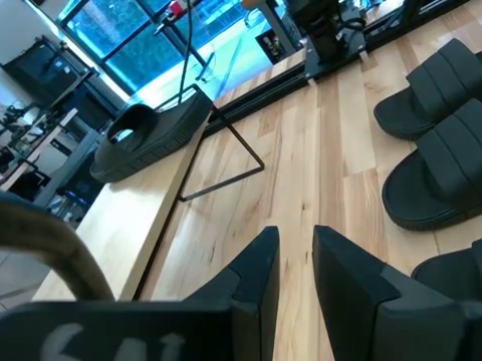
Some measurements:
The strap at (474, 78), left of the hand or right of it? Right.
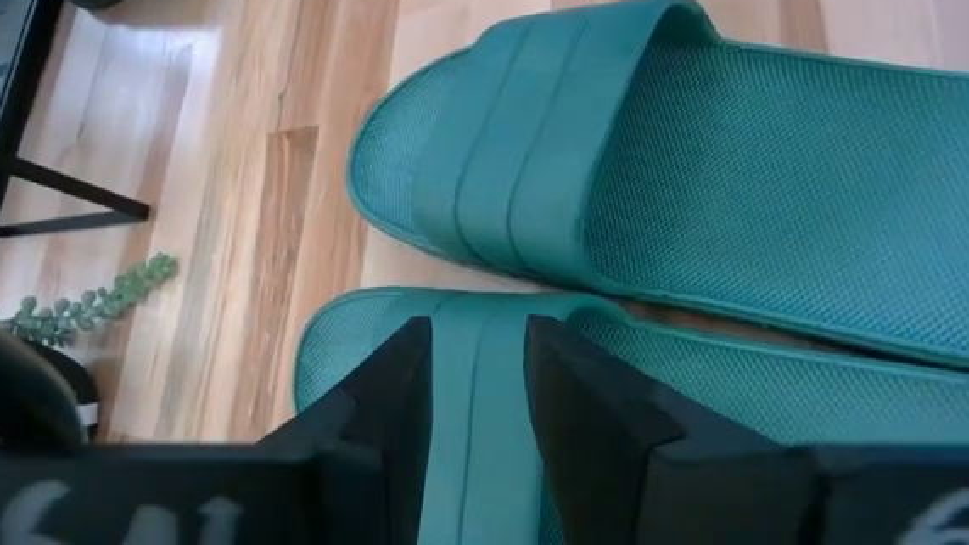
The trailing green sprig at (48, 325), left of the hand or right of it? Left.
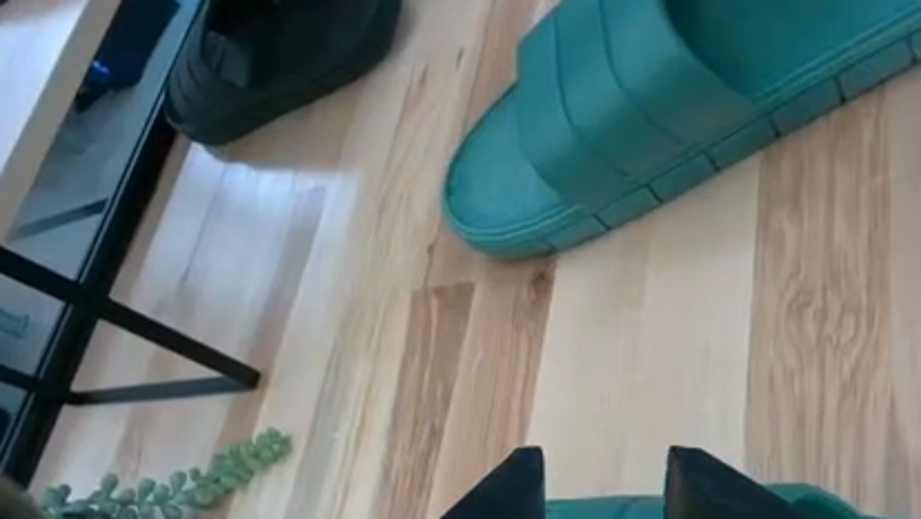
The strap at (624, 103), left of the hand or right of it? Right.
